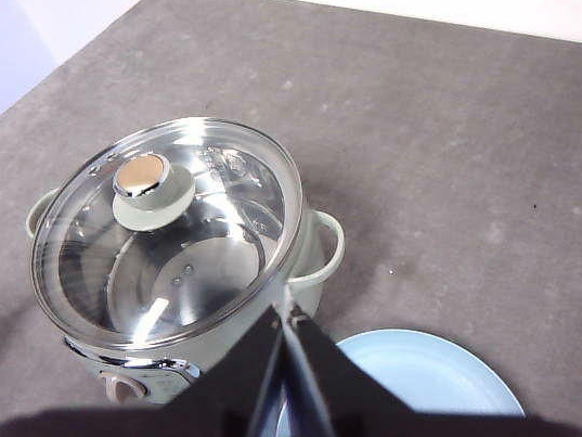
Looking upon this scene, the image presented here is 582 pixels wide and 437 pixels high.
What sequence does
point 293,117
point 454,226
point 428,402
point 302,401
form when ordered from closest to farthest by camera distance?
point 302,401 < point 428,402 < point 454,226 < point 293,117

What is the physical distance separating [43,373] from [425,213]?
408 mm

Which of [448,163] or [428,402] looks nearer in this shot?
[428,402]

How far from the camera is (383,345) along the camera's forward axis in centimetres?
42.2

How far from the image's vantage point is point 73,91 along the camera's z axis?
0.743 metres

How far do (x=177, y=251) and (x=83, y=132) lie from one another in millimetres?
309

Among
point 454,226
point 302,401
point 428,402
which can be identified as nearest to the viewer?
point 302,401

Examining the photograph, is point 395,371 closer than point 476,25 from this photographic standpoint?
Yes

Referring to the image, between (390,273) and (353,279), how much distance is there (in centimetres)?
3.5

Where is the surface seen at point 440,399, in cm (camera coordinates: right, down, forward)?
(12.0, 14.5, 39.4)

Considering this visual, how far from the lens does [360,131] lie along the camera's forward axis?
589 mm

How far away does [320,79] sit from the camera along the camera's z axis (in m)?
0.667

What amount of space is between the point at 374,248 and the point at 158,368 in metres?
0.242

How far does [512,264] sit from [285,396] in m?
0.394

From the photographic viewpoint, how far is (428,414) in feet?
0.191

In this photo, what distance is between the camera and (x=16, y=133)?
706 millimetres

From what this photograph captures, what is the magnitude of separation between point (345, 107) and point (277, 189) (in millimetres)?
272

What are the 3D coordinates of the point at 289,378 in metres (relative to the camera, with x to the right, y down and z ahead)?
(0.000, 0.036, 0.111)

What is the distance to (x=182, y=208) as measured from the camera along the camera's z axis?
0.339m

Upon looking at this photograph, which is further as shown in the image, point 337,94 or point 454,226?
point 337,94

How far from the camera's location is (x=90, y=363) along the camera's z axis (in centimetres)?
35.4

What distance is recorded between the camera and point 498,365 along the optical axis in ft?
1.314

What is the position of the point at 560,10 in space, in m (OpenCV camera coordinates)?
(0.326, -0.252, 0.597)
